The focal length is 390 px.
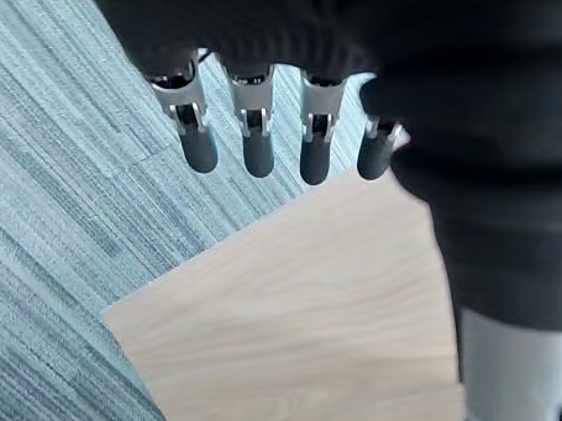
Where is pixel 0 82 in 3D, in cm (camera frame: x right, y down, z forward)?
(-41.1, -18.6, 58.2)

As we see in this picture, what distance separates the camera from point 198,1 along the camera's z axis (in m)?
0.067

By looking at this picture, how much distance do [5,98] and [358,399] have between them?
2.063 feet

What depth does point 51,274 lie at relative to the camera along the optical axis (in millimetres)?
522

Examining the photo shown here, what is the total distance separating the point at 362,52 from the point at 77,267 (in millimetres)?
585

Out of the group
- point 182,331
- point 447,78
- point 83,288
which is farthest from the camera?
point 83,288

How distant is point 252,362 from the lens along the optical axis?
1.303 feet

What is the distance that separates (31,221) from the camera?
53.3 centimetres

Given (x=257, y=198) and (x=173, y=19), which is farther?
(x=257, y=198)

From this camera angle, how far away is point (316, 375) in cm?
36.0

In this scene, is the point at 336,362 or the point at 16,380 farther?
the point at 16,380

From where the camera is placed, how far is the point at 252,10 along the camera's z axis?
0.067 metres

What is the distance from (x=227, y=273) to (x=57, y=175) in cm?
36.7

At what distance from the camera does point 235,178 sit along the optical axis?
0.878 meters

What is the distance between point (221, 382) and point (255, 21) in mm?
431

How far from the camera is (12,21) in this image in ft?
2.081

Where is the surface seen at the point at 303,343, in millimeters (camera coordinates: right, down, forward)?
(21, 128, 360)

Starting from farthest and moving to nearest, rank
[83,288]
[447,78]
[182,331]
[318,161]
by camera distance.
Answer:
[83,288] > [182,331] > [318,161] > [447,78]

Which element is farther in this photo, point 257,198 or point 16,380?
point 257,198

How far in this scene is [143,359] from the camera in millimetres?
487

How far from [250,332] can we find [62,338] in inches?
11.40

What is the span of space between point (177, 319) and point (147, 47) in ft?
1.307

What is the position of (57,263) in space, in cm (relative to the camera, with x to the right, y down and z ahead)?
(-31.6, 7.5, 53.3)
